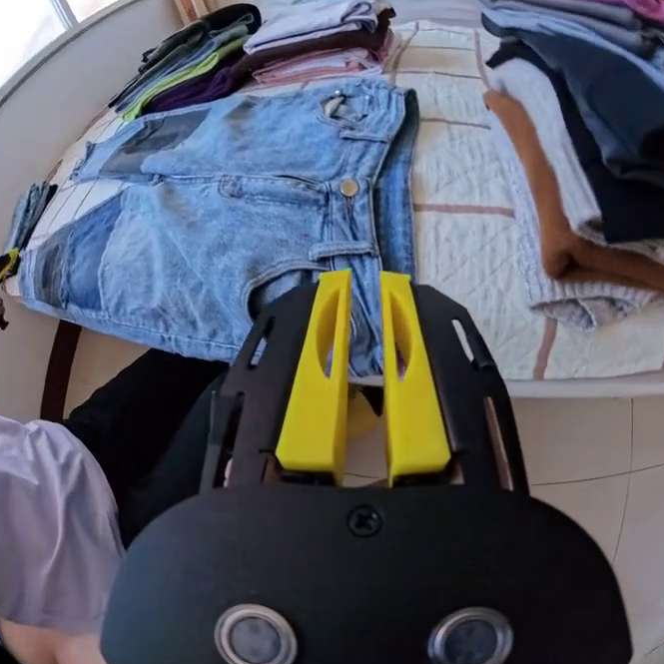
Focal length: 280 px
Which is closer: point <389, 202>, point <422, 409>? Tell me briefly.
Answer:
Point <422, 409>.
What depth does the camera see point <165, 258> at? Give it in centimeters. Answer in a sentence.
Answer:
The camera is 39.9 cm from point <165, 258>.
Measure how far point <197, 220> and point <584, 146> are from each other. Give it in centimeters. Tell me briefly.
Answer:
Close to 47.4 cm.
Find which of point <197, 220> and point <584, 146> lies farther from the camera. Answer in a sentence.
Answer:
Point <197, 220> is further away.
What distance is point <249, 268> from the camera at? Give it in centimeters. Answer in a sentence.
Answer:
It's 33.5 cm away.
